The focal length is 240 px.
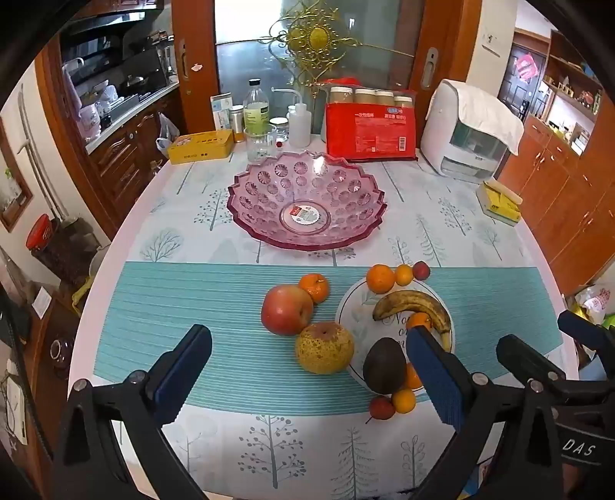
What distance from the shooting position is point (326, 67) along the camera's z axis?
53.0 cm

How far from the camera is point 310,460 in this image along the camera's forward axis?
21.6 centimetres

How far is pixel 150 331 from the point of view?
0.984 feet

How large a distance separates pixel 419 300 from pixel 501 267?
29.6cm

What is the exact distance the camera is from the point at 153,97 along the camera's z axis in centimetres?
117.3

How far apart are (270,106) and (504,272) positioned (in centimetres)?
79.1

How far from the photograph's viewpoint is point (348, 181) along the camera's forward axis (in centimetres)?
46.4

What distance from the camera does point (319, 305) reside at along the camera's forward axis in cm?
34.7

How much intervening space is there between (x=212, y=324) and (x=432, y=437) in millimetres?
363

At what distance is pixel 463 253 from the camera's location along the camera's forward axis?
0.427 metres

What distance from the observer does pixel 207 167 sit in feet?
1.821

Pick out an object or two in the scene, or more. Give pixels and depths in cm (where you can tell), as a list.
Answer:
- teal placemat (173, 308): 32.8 cm
- pink glass fruit bowl (308, 204)

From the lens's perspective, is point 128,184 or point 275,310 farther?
point 128,184

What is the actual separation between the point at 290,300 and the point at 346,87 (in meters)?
0.527

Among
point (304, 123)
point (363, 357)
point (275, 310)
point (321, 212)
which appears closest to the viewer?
point (275, 310)

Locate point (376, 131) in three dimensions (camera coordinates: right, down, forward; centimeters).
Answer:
(18.3, -33.6, 53.1)

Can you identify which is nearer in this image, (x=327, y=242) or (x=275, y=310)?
(x=275, y=310)

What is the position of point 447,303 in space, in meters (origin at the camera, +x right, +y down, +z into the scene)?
(0.247, 0.075, 0.356)
